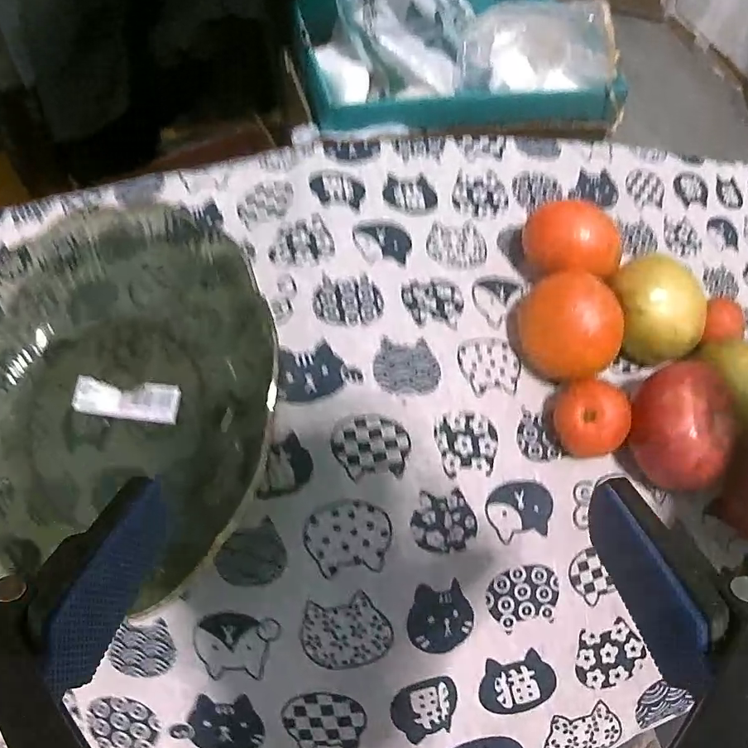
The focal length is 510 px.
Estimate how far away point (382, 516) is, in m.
0.234
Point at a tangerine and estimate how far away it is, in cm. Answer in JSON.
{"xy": [570, 318], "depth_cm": 25.9}
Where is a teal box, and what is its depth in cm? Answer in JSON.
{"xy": [318, 8], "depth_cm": 52.7}
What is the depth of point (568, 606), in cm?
22.4
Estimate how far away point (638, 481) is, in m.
0.267
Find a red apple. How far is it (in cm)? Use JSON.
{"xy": [680, 438], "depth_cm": 22.5}
